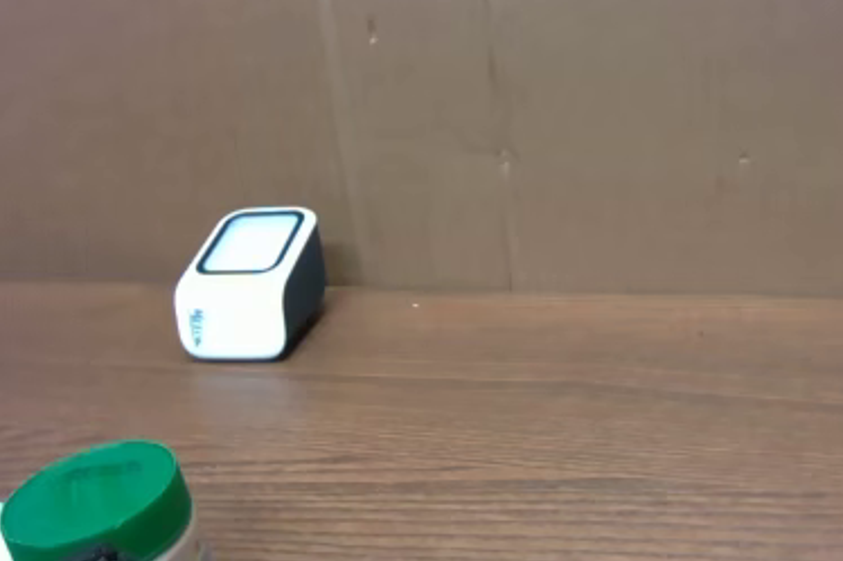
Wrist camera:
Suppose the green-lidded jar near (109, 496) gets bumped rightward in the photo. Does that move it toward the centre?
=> yes
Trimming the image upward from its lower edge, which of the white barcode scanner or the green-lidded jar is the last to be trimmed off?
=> the white barcode scanner
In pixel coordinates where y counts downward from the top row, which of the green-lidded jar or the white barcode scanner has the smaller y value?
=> the white barcode scanner
